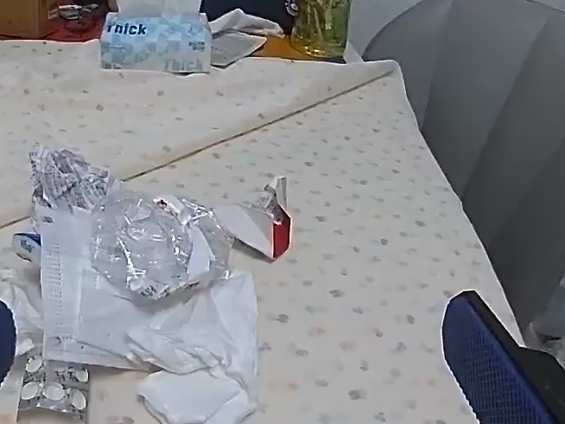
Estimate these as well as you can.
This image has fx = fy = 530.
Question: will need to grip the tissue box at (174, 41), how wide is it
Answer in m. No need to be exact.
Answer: 0.07m

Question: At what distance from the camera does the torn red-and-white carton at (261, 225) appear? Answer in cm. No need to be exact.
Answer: 38cm

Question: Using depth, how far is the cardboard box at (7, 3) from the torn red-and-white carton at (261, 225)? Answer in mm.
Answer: 572mm

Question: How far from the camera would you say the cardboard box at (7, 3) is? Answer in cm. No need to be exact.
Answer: 73cm

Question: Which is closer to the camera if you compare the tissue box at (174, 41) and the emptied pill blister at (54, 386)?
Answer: the emptied pill blister

